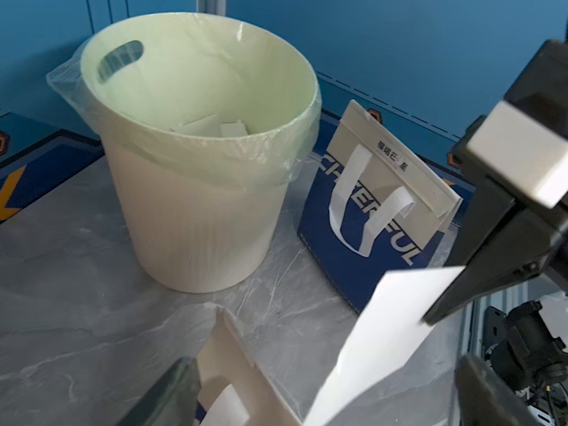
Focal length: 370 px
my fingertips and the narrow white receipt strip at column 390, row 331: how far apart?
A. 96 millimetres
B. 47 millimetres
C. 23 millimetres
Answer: A.
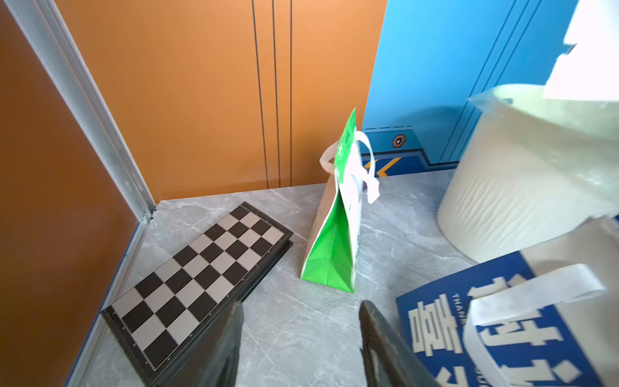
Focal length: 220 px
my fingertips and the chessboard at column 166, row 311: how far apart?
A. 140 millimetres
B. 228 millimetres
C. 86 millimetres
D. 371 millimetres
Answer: D.
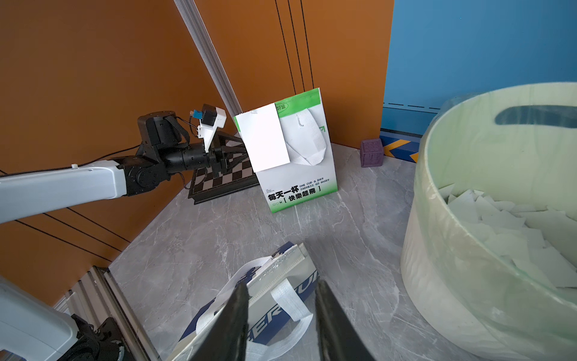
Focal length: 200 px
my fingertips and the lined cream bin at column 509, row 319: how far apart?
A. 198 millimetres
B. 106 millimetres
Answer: A.
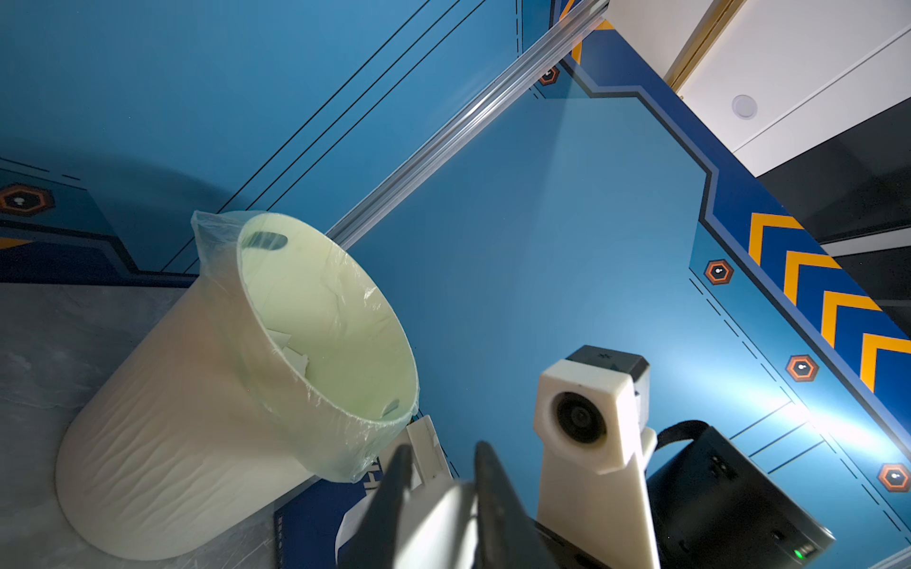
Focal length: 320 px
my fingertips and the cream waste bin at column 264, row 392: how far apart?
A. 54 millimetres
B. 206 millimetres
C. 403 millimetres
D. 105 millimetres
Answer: B.
